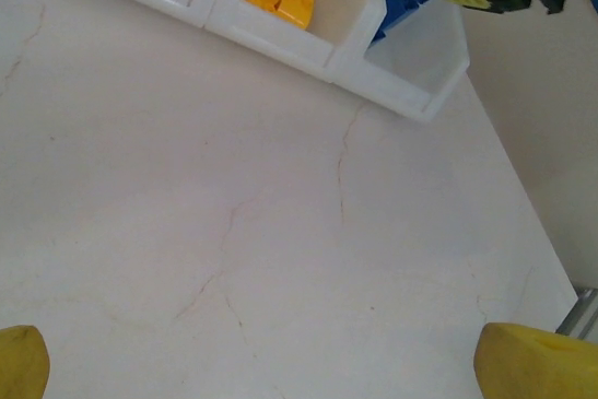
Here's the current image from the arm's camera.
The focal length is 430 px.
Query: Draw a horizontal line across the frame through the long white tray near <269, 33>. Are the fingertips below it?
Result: Yes.
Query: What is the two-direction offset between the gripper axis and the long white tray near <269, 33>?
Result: Right 0.9 cm; up 3.7 cm.
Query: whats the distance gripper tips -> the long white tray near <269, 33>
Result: 27.5 cm.
